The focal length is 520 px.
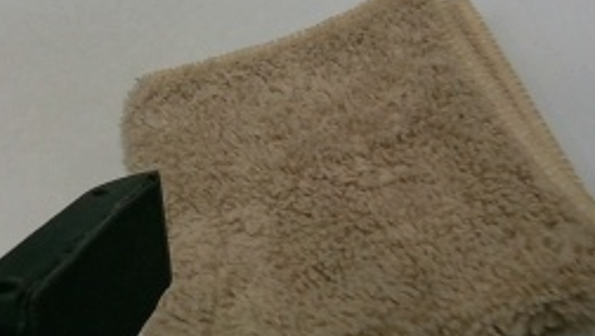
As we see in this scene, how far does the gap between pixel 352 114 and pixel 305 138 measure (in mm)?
17

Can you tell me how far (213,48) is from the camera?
0.733 ft

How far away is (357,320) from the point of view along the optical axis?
0.13m

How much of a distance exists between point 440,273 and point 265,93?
8.5 centimetres

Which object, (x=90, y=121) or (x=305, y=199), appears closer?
(x=305, y=199)

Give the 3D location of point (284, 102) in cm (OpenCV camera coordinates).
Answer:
(-0.4, -2.2, 17.2)

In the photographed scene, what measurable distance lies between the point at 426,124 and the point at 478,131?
0.02 metres

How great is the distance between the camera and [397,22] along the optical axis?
0.18m

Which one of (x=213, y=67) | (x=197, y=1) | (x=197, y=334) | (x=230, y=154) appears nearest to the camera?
(x=197, y=334)

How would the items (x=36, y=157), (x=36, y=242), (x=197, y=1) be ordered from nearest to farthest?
(x=36, y=242)
(x=36, y=157)
(x=197, y=1)

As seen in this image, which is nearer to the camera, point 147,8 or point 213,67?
point 213,67

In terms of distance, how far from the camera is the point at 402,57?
0.560 feet

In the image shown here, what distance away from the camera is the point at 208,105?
178 millimetres

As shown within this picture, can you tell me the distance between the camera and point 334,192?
5.85 inches

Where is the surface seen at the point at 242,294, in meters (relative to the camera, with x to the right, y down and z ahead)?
(-0.014, 0.034, 0.141)

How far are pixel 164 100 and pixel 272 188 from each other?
0.06m

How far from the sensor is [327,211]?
14.6cm

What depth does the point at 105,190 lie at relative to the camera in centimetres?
8.7

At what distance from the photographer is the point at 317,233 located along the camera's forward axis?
0.14 m

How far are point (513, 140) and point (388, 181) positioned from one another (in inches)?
1.50

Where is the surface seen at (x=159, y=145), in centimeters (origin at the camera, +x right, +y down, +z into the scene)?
(-4.5, -0.8, 17.4)

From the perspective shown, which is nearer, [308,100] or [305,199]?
[305,199]
